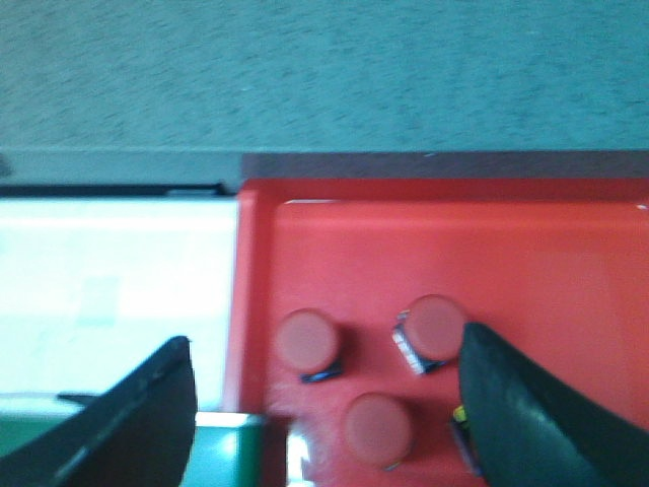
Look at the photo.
<question>Is the horizontal gap from the red tray at column 542, row 258 to the right edge bigger than half the image width?</question>
<answer>no</answer>
<question>Would turning the camera right swing it away from or toward the red tray at column 542, row 258?</question>
<answer>toward</answer>
